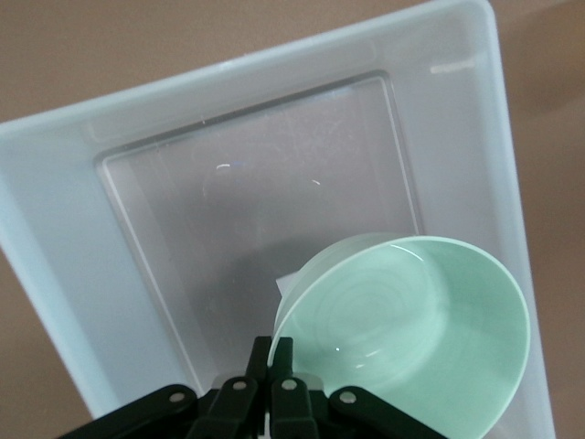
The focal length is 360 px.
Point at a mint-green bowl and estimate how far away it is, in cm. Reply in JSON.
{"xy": [415, 320], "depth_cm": 19.6}
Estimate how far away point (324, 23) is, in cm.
24.8
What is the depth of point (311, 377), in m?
0.16
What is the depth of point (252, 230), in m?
0.27
